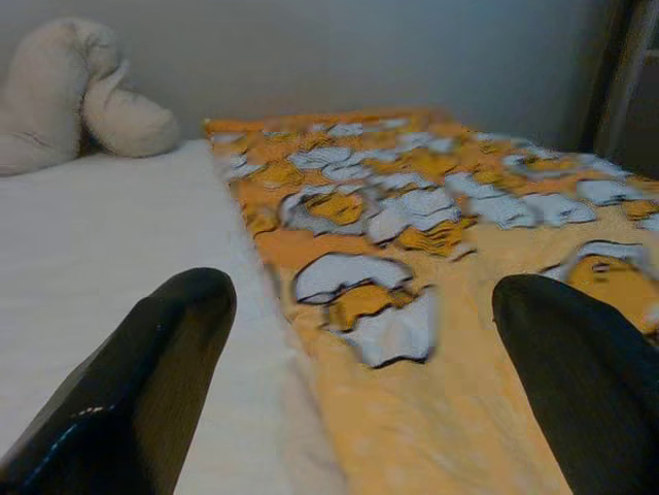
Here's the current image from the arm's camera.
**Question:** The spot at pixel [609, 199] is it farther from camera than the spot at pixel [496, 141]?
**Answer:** No

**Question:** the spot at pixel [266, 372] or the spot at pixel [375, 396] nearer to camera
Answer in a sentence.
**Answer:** Of the spot at pixel [266, 372] and the spot at pixel [375, 396], the lower depth value goes to the spot at pixel [375, 396].

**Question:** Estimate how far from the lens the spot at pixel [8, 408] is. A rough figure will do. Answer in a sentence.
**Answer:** The depth of the spot at pixel [8, 408] is 355 millimetres.

